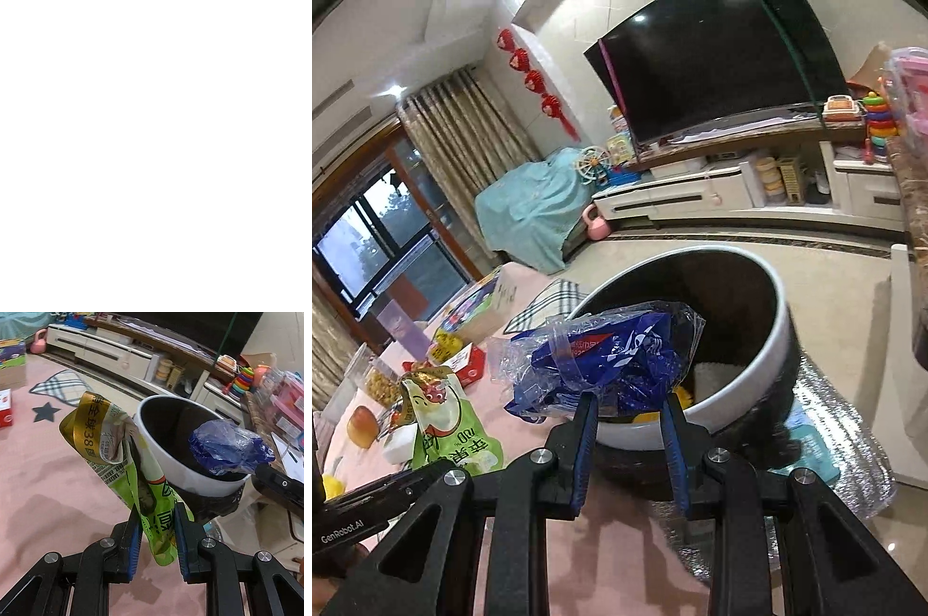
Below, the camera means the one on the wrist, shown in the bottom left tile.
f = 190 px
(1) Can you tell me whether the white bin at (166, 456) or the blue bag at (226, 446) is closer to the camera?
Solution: The blue bag.
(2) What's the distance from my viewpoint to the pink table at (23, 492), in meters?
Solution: Approximately 0.156 meters.
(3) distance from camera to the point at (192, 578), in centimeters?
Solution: Approximately 6.5 centimeters.
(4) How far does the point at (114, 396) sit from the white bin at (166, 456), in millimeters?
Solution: Approximately 1152 millimeters.
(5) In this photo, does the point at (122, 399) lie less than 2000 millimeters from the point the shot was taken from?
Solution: Yes.
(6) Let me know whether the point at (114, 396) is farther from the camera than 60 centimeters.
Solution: Yes.
